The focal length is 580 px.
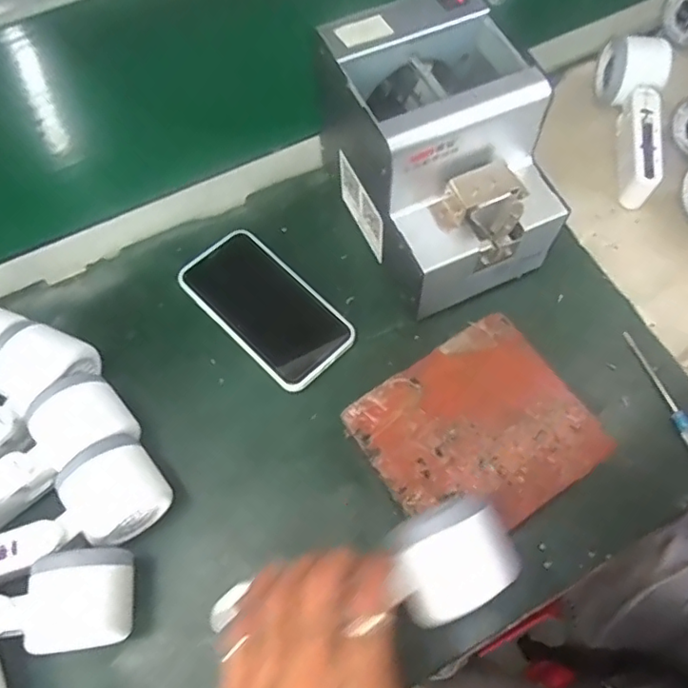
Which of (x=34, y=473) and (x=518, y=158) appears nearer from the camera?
(x=34, y=473)

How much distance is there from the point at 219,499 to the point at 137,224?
0.253m

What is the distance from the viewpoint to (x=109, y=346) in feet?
1.589

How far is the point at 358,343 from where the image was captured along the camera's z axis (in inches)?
18.35

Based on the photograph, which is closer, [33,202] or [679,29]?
[679,29]

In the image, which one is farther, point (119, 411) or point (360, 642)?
point (119, 411)

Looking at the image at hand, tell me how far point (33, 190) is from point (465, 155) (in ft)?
2.901

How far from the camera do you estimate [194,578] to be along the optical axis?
40.6 centimetres

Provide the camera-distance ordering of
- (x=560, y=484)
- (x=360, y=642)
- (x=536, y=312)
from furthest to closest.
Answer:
(x=536, y=312) > (x=560, y=484) > (x=360, y=642)

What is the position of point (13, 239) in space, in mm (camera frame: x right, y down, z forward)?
(-570, -181, 1051)

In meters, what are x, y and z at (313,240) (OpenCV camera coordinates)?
(-0.026, -0.091, 0.516)

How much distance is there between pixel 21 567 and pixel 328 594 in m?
0.213

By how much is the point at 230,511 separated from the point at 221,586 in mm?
51

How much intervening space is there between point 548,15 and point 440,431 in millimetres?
963

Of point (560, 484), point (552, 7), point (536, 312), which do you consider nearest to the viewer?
point (560, 484)

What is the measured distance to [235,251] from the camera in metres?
0.509

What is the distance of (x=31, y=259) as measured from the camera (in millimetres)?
504

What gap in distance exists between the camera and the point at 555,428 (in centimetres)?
39.3

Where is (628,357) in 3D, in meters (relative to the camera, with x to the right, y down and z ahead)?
(0.229, 0.011, 0.454)

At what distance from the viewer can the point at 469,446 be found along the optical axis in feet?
1.280

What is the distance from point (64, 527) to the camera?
38.6cm

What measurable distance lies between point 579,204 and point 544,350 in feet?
0.494

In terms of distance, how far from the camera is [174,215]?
0.529 meters
